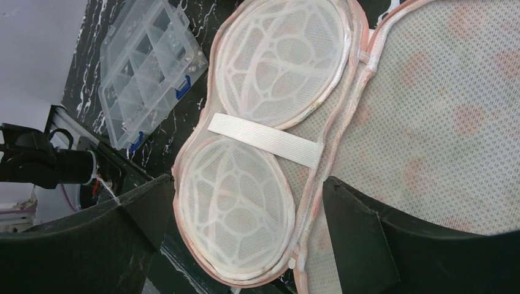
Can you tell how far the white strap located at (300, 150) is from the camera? 23.6 cm.
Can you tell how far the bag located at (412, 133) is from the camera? 21.0 cm.
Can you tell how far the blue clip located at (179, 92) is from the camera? 34.4 cm.
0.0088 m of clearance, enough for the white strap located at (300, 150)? No.
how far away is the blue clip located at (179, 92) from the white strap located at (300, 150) 19.3 cm.
